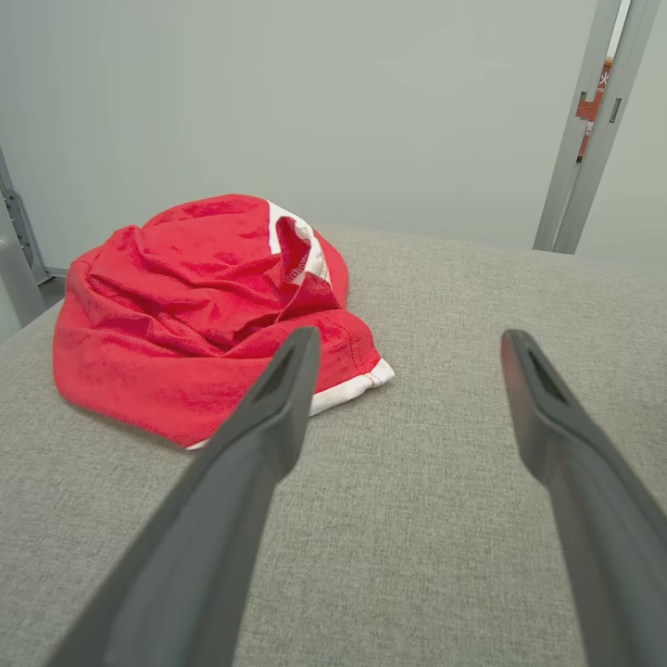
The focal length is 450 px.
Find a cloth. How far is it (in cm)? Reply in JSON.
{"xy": [200, 285], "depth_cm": 30.7}
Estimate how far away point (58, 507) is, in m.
0.199
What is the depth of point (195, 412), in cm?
22.8
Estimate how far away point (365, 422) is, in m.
0.247
